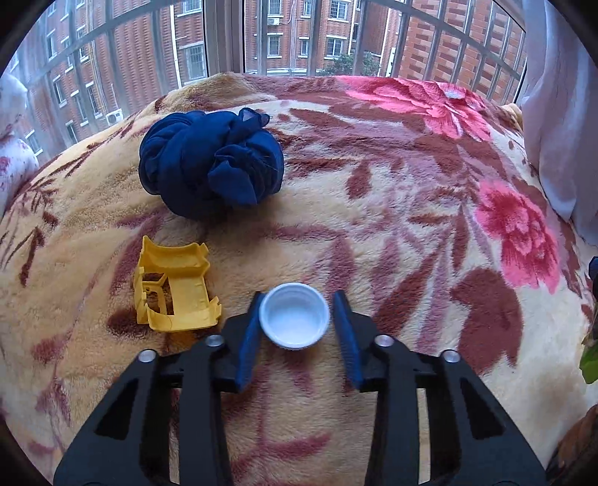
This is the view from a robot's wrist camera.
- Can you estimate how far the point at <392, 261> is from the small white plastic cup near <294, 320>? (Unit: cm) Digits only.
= 7.6
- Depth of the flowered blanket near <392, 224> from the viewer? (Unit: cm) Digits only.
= 15.8
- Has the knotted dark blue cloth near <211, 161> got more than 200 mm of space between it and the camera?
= no
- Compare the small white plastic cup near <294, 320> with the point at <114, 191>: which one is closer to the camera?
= small white plastic cup near <294, 320>
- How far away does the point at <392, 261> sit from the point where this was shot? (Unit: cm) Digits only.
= 13.9
